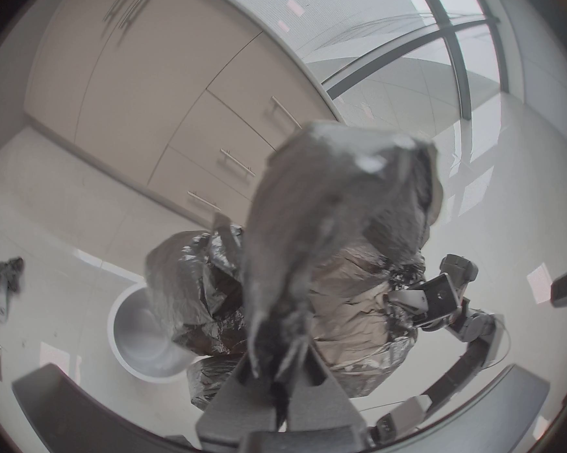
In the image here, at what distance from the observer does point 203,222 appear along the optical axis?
2.613 feet

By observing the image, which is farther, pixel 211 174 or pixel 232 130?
pixel 211 174

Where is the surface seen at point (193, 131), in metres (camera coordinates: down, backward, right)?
(-0.301, -0.442, -0.277)

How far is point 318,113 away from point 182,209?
705 mm

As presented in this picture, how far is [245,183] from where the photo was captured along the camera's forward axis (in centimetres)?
62.5

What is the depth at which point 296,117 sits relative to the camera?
463 mm

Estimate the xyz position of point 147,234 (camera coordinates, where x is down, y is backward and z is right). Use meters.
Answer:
(0.027, -0.563, -0.556)

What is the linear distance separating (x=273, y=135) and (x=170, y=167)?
38.1 cm

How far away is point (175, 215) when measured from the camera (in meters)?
0.73

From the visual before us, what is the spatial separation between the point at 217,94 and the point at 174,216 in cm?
58.0

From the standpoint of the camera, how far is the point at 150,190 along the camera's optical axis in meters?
0.60

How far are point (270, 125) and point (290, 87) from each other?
129 millimetres

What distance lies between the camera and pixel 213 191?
0.63m

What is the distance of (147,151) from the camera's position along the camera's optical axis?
1.472 ft

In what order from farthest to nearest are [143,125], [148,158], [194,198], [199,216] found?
1. [199,216]
2. [194,198]
3. [148,158]
4. [143,125]

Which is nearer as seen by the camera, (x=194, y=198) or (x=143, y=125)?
(x=143, y=125)

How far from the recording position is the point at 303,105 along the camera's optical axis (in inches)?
17.20

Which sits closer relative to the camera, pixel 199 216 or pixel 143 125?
pixel 143 125

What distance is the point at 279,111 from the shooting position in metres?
0.44

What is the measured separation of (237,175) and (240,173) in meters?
0.01

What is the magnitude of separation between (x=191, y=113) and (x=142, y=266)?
1.801 ft

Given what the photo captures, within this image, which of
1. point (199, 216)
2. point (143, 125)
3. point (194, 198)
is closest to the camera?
point (143, 125)

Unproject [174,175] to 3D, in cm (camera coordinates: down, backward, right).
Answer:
(-19.6, -54.3, -40.4)
